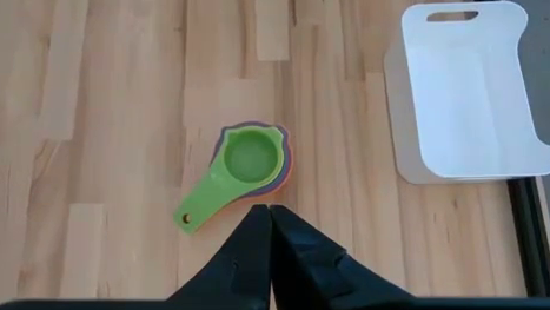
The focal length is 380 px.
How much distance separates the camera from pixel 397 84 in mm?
460

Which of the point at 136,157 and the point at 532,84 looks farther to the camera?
the point at 532,84

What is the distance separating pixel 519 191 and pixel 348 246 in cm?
20.7

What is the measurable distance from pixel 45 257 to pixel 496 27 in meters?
0.588

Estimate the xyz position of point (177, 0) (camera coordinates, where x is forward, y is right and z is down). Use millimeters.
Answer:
(512, -134, -211)

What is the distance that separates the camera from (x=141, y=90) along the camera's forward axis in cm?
47.6

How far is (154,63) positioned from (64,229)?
0.768 ft

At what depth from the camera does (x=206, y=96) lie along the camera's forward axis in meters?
0.480

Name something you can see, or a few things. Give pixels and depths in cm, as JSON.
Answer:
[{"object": "basket", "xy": [475, 92], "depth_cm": 50.1}]

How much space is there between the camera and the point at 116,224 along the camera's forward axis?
0.433 meters

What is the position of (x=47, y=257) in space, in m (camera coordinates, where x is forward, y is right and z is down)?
(0.417, -0.263, 0.119)

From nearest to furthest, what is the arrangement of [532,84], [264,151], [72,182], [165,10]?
[264,151] → [72,182] → [165,10] → [532,84]

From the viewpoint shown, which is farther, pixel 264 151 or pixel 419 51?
pixel 419 51

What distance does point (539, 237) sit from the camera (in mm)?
455

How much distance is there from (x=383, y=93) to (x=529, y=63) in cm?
132.4

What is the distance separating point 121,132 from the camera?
460mm

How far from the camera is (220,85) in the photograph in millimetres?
485

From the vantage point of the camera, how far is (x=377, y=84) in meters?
0.501
